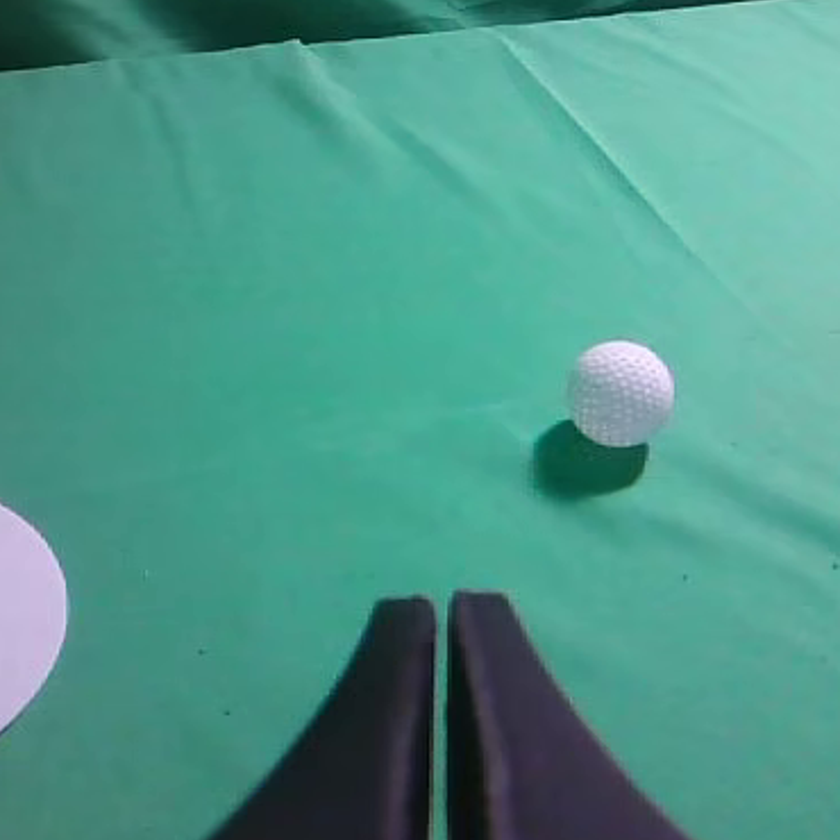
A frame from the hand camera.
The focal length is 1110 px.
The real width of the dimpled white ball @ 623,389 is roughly 37 mm.
